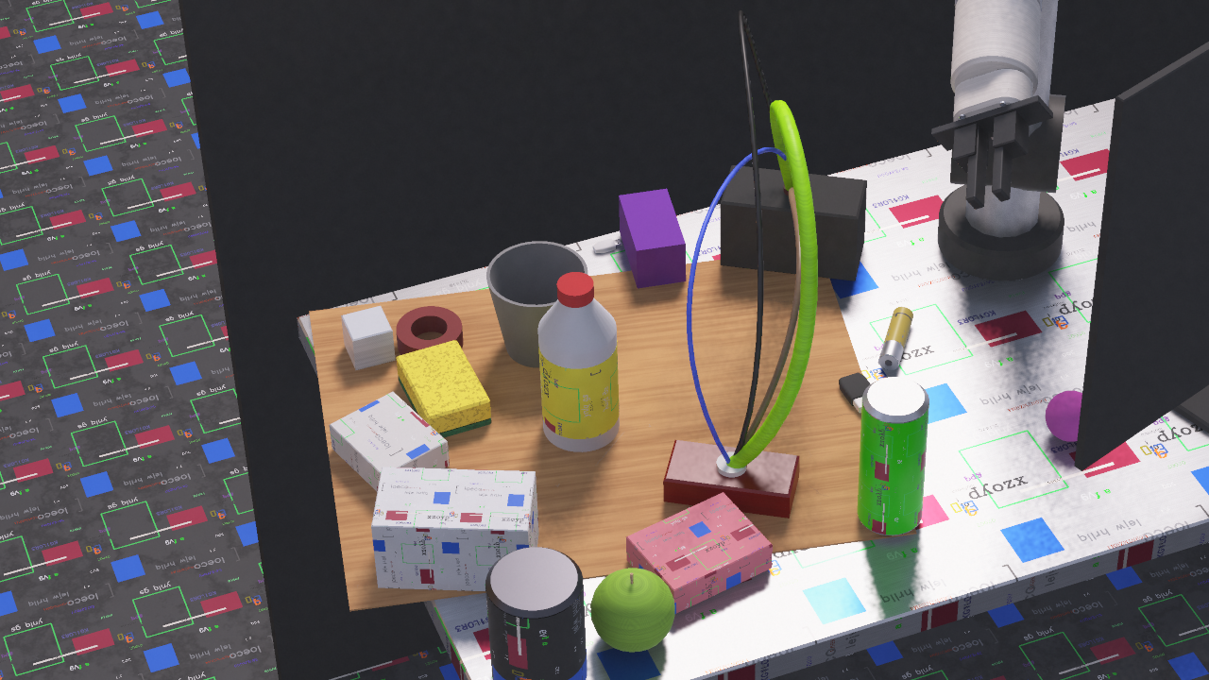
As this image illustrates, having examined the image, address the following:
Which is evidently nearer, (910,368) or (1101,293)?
(1101,293)

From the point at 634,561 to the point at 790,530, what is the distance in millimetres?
134

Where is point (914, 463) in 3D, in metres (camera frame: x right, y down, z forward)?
(0.247, 0.098, 2.357)

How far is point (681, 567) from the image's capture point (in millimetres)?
2351

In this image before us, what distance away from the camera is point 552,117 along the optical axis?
2.965 m

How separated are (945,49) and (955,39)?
2.891ft

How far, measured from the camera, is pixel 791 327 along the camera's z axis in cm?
240.3

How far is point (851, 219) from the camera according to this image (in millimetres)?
2600

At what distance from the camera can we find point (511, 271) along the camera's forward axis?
2.577 metres

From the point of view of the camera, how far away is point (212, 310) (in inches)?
151.45

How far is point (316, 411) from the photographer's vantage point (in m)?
3.098

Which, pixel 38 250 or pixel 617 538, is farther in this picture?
pixel 38 250

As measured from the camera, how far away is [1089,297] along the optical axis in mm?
2626

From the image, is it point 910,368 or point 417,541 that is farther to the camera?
point 910,368

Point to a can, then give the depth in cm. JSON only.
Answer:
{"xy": [536, 617], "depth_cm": 221.1}

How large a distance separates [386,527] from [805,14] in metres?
0.904

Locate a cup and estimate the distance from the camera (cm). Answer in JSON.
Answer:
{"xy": [528, 292], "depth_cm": 259.6}

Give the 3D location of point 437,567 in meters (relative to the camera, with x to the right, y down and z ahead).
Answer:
(-0.133, 0.181, 2.360)

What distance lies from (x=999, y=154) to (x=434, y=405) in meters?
0.578
